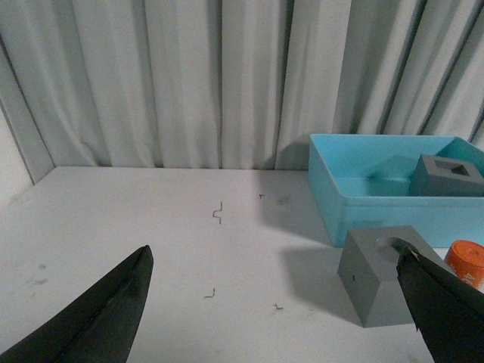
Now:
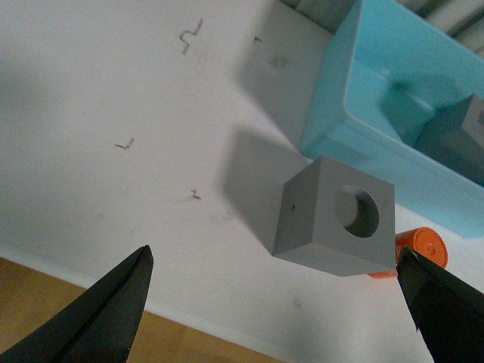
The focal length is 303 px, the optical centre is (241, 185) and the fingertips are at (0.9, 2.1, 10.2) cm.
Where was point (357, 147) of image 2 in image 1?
[369, 217]
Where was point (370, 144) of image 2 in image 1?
[377, 209]
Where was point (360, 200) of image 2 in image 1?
[396, 247]
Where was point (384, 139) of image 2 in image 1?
[383, 200]
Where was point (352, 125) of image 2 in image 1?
[355, 202]
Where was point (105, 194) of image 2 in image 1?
[213, 334]
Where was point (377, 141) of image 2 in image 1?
[380, 205]
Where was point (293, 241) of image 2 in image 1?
[369, 295]
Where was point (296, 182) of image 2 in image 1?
[344, 261]
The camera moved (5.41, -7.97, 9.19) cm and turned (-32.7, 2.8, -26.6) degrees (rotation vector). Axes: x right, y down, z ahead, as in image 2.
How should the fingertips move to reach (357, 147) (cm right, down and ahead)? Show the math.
Same point in image 1: (369, 217)
Lens distortion: small
Corrected for the turn = (369, 217) rotated by (32.7, -2.8, 26.6) degrees = (371, 98)
Shift in y = 98 - 147 = -49 px
Pixels from centre = 98 - 185 = -87 px
Depth = (focal length × move down - pixels from centre × move ahead) / shift = (303 × (-7.97) - (-87) × 9.19) / (-49) = (-2414.91 - (-799.53)) / (-49) = -1615.38 / (-49) = 33.0 cm
Right of the camera = (x - centre x) × depth / focal length = (357 - 241) × 33.0 / 303 = 12.6 cm
Down from the camera = (y - centre y) × depth / focal length = (147 - 185) × 33.0 / 303 = -4.1 cm
From the fingertips = (right, down, depth) - fingertips = (12.6, -4.1, 33.0) - (0.9, 2.1, 10.2) = (11.7, -6.2, 22.8) cm
Between the fingers? no
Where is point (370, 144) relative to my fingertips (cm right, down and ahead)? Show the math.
Same point in image 1: (377, 209)
Lens distortion: small
Corrected for the turn = (377, 209) rotated by (32.7, -2.8, 26.6) degrees = (383, 94)
Shift in y = 94 - 144 = -50 px
Pixels from centre = 94 - 185 = -91 px
Depth = (focal length × move down - pixels from centre × move ahead) / shift = (303 × (-7.97) - (-91) × 9.19) / (-50) = (-2414.91 - (-836.29)) / (-50) = -1578.62 / (-50) = 31.6 cm
Right of the camera ≈ 13.6 cm
Down from the camera ≈ -4.4 cm
From the fingertips = (right, down, depth) - fingertips = (13.6, -4.4, 31.6) - (0.9, 2.1, 10.2) = (12.7, -6.5, 21.4) cm
Between the fingers? no
